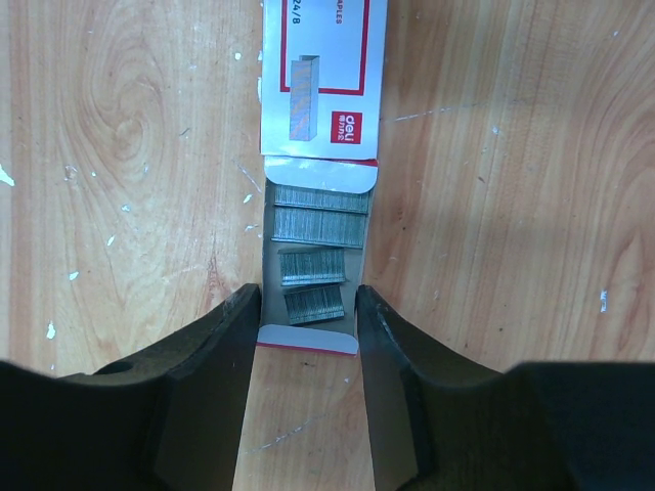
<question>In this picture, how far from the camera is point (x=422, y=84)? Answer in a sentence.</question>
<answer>Judging by eye, point (x=422, y=84) is 137 millimeters from the camera.</answer>
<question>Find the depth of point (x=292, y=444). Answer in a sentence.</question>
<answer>From where the picture was taken, point (x=292, y=444) is about 169 millimeters away.</answer>
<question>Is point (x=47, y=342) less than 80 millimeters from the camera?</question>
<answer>No.</answer>
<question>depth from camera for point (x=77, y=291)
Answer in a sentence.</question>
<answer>The range from the camera to point (x=77, y=291) is 154 millimeters.</answer>
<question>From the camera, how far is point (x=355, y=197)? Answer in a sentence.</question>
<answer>The camera is separated from point (x=355, y=197) by 137 millimeters.</answer>
